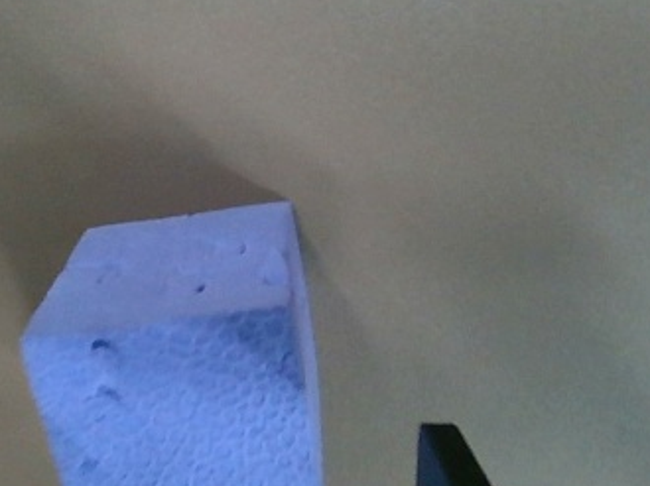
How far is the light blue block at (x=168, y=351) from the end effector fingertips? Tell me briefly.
The separation between the fingertips and the light blue block at (x=168, y=351) measures 28 mm.
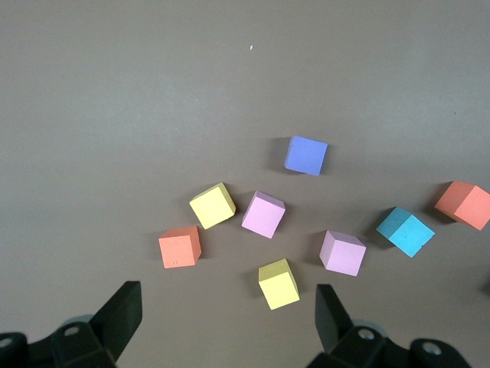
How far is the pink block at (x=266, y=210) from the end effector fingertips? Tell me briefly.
The separation between the fingertips and the pink block at (x=266, y=210) measures 376 mm.
